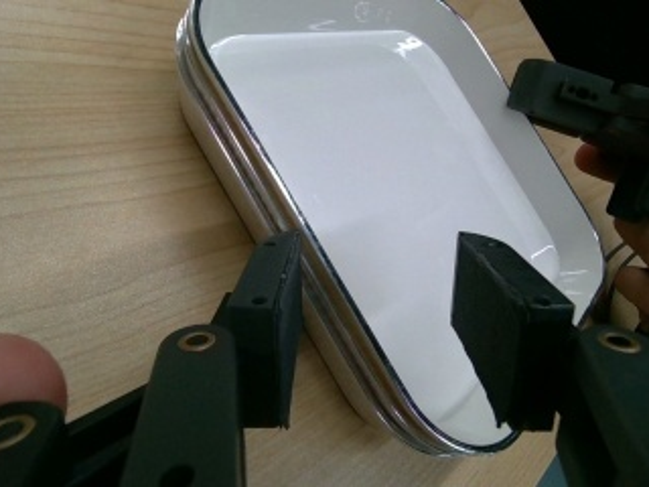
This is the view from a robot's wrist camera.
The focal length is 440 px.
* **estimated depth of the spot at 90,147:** 11.6 centimetres
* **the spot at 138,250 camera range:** 11.3 centimetres
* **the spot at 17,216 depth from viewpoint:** 10.0 centimetres
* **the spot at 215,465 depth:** 4.7 centimetres
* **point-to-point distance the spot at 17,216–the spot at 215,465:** 8.4 centimetres
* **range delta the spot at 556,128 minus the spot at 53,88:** 8.3 centimetres
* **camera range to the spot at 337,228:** 14.7 centimetres
